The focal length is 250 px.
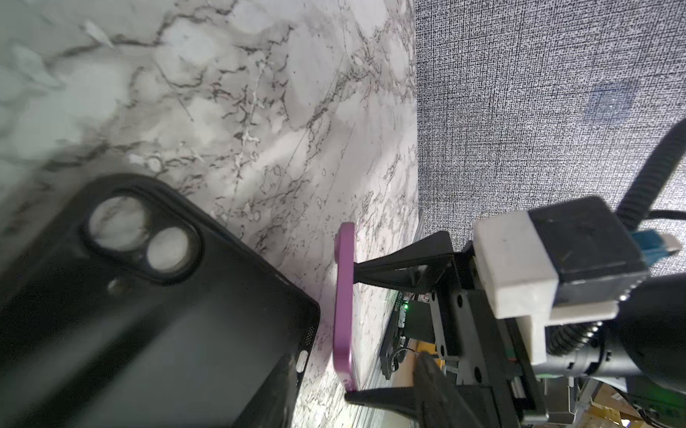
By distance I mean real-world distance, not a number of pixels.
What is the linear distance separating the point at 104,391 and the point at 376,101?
30.2 centimetres

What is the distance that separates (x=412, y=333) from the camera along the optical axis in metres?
0.431

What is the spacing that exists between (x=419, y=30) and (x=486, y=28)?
123mm

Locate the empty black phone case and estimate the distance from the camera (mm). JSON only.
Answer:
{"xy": [138, 323], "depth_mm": 89}

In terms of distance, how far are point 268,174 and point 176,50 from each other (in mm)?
62

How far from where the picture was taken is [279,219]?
0.509ft

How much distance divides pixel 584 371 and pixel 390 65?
0.347 meters

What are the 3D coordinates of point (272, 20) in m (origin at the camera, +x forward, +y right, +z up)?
(0.141, -0.037, 0.097)

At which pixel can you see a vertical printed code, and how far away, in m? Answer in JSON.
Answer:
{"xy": [398, 304], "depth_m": 0.439}

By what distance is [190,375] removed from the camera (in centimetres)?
10.9

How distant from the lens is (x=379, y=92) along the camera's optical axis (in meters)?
0.304

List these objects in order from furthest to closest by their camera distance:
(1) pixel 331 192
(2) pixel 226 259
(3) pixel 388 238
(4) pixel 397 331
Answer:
(4) pixel 397 331 → (3) pixel 388 238 → (1) pixel 331 192 → (2) pixel 226 259

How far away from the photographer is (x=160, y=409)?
3.87 inches

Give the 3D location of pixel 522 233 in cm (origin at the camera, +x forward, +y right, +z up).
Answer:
(9.2, 6.7, -0.7)

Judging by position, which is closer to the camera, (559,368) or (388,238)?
(559,368)

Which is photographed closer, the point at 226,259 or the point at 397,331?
the point at 226,259

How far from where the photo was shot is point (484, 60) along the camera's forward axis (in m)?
0.495

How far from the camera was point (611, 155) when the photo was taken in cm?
47.6

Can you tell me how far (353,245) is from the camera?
14.4cm
